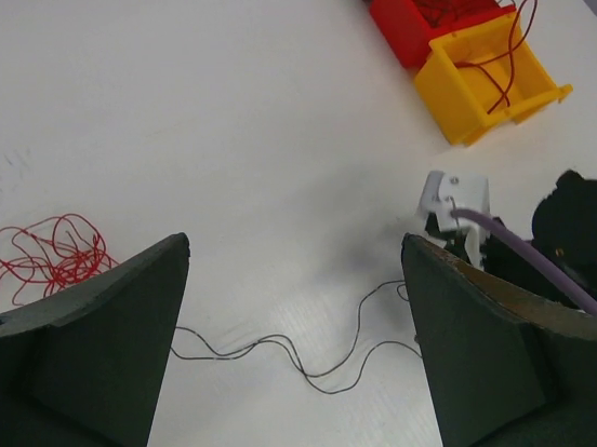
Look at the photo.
The side offset from the fingertips to the yellow plastic bin at [459, 95] works out to 0.18 m to the right.
Ignoring sideways offset, the yellow plastic bin at [459, 95] is ahead of the fingertips along the gripper's pointing direction by 0.31 m.
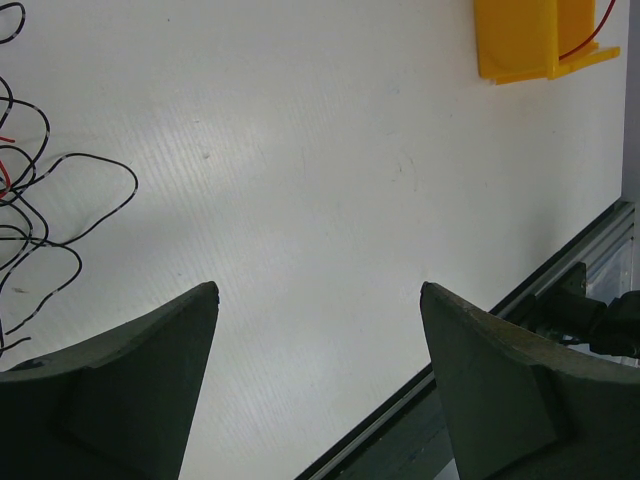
The side offset from the fingertips to the yellow bin at [523, 35] works out to 0.18 m to the right.
Ignoring sideways offset, the yellow bin at [523, 35] is ahead of the fingertips along the gripper's pointing direction by 0.29 m.
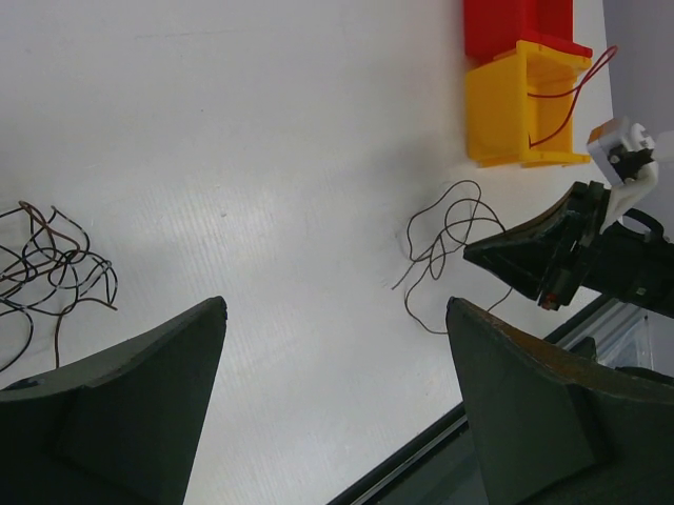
The side offset from the fingertips to the red bin at [495, 23] works out to 0.17 m to the right.
Ignoring sideways offset, the yellow plastic bin at [507, 118] is ahead of the fingertips along the gripper's pointing direction by 0.31 m.
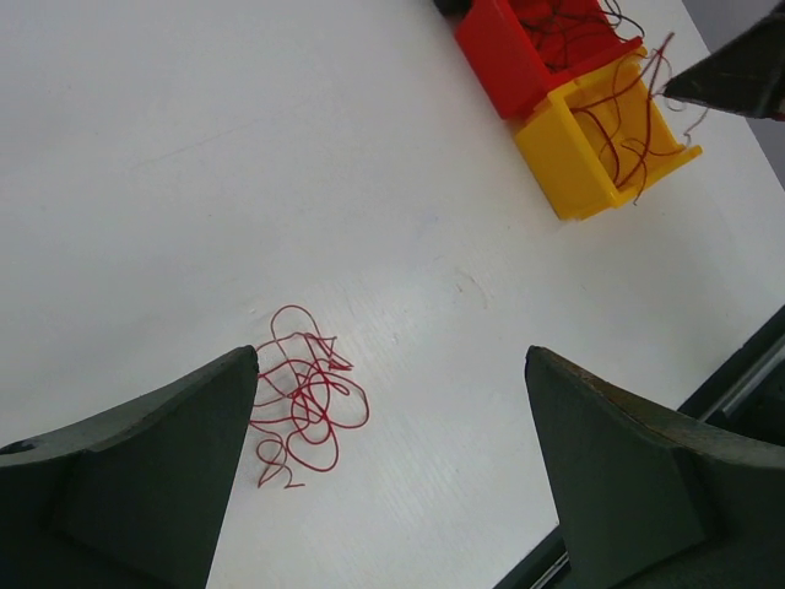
The side offset from the fingertips to the yellow plastic bin at [562, 144] works out to 0.15 m to the right.
Ignoring sideways offset, the yellow plastic bin at [562, 144] is ahead of the fingertips along the gripper's pointing direction by 0.31 m.
